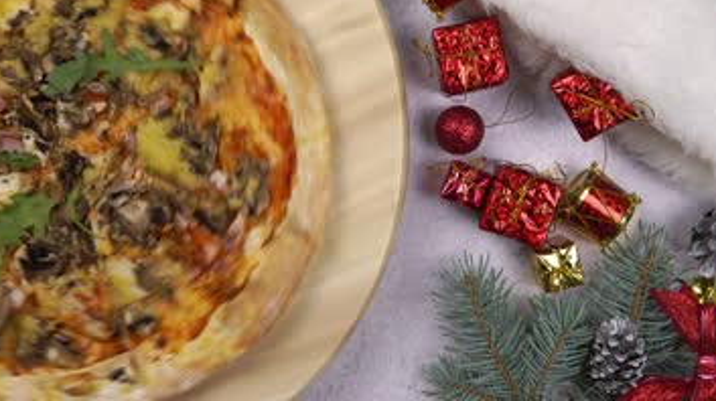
**Question:** what's the real distance the red gift box ornament at (591, 104) to point (408, 258)
(Unit: metres) Round it. Tell me briefly.
**Answer:** Roughly 0.16 m.

**Question:** How much distance separates the camera from point (408, 258)? (Unit: metres) Round it. Tell me briefly.
**Answer:** Somewhere near 1.16 m.

**Question:** Would the red gift box ornament at (591, 104) be more than 0.5 m from the camera in this shot? True or false?
**Answer:** true

**Question:** what is distance between point (98, 250) and point (502, 325)
(Unit: metres) Round it. Tell me briefly.
**Answer:** Best guess: 0.29 m.

